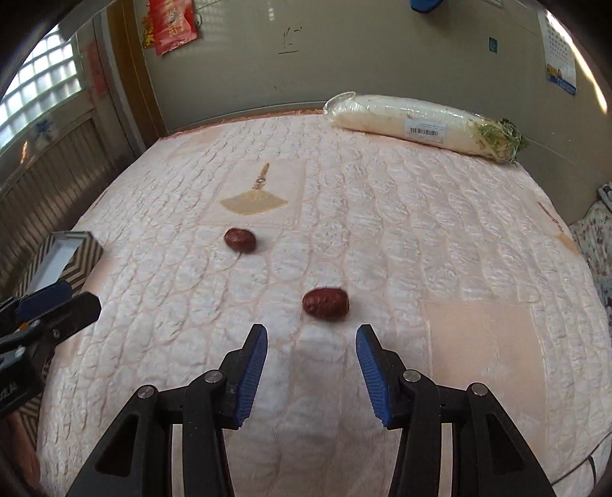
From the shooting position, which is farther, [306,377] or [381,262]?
[381,262]

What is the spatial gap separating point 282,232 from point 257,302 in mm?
69

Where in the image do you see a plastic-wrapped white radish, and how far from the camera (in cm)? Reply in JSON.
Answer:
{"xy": [417, 124], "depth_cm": 25.9}

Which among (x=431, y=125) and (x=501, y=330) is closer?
(x=501, y=330)

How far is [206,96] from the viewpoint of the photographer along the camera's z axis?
52.2 centimetres

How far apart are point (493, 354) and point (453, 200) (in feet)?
0.538

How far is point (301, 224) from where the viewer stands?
20.2 cm

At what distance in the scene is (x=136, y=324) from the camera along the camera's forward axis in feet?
0.503

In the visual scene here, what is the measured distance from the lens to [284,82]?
0.484 meters

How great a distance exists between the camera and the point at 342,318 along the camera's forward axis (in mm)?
144

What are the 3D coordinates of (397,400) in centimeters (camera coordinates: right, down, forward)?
(3.0, 4.2, 6.5)

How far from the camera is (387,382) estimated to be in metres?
0.072

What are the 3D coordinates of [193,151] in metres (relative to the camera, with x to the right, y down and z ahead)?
(-0.211, -0.222, 0.361)

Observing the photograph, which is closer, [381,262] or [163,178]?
[381,262]

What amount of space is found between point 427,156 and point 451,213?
0.127 metres

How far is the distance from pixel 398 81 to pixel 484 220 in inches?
20.13

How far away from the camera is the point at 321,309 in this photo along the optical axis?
136 mm

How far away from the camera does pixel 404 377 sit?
0.073 m
